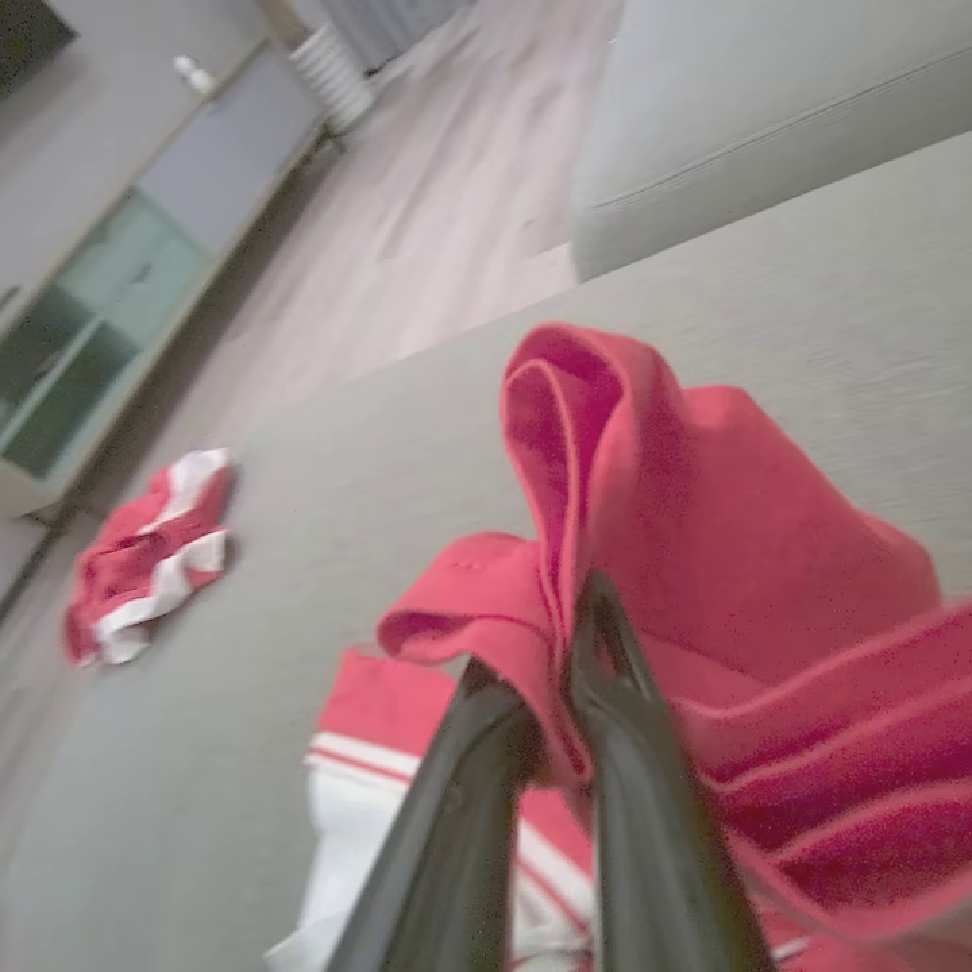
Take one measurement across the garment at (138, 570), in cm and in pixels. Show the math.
Actual size ≈ 19.1 cm
Edges: (65, 642), (230, 482)
Size in the image = √((230 − 65)² + (642 − 482)²) = 230 px
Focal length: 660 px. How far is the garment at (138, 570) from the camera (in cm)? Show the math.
Distance = focal length × actual size / size in the image = 660 × 19.1 / 230 = 54.8 cm
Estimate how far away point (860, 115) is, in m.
0.48
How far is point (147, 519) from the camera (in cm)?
55.9
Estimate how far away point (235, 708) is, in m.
0.40
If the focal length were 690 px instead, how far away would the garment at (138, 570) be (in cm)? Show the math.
Distance = focal length × actual size / size in the image = 690 × 19.1 / 230 = 57.3 cm
